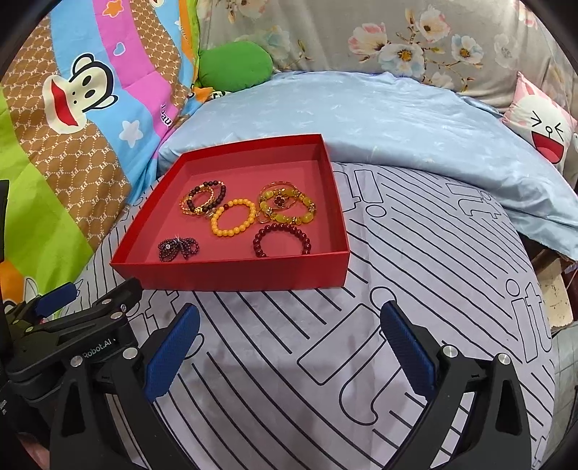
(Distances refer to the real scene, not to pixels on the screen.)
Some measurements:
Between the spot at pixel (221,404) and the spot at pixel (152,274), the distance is 5.3 in.
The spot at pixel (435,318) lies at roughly 6.4 in from the camera.
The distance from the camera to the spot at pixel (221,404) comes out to 5.4 in.
